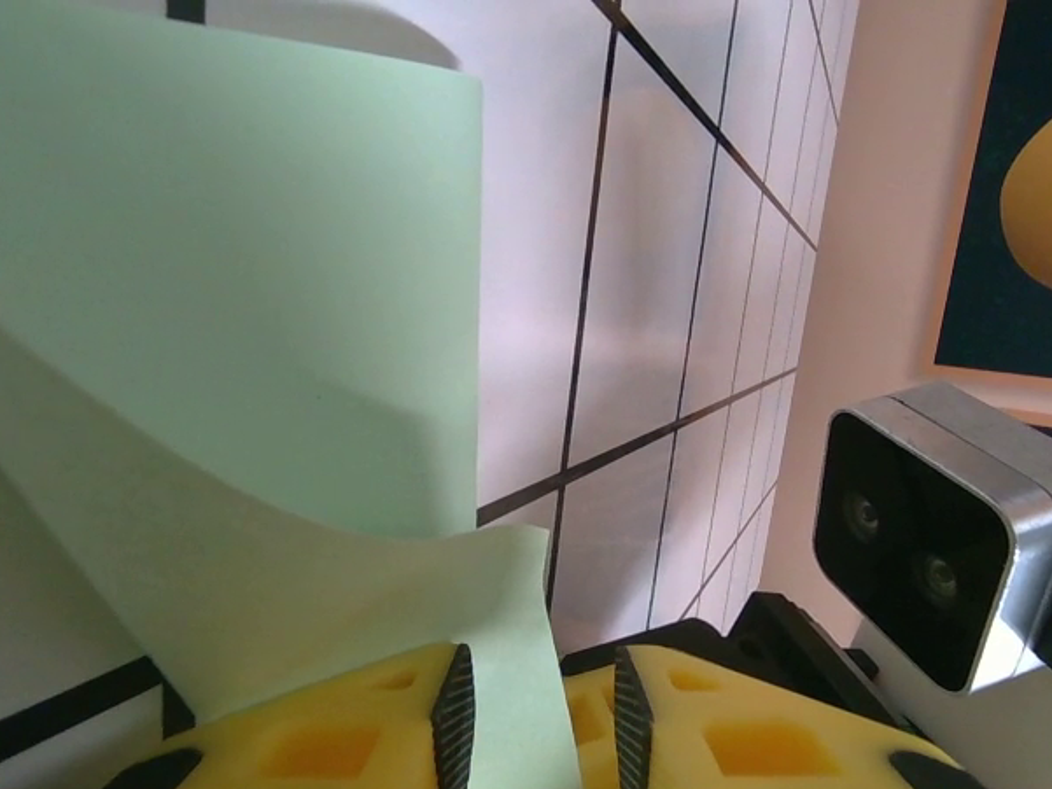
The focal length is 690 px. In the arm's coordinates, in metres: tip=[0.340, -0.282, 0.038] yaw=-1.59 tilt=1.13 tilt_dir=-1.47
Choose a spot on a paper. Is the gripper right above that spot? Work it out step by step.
Paper: at (228, 223)
Spot straight below the gripper: (479, 654)
Gap right in the picture: about -0.019 m
Gap up in the picture: about 0.060 m
Picture right, in the arm's axes = (cos(yaw), sin(yaw)) = (cos(-1.59), sin(-1.59)) = (-0.019, -1.000)
Picture up, in the arm's axes = (-sin(yaw), cos(yaw)) = (1.000, -0.019)
Move = gap right * picture right + gap up * picture up = -0.019 * (-0.019, -1.000) + 0.060 * (1.000, -0.019) = (0.060, 0.018) m
Goal = tip + move = (0.340, -0.282) + (0.060, 0.018) = (0.400, -0.264) m
Length of the move = sqrt(0.060^2 + 0.018^2) = 0.063 m
Lined up (within 0.02 m)? 0.063 >= 0.02, so no
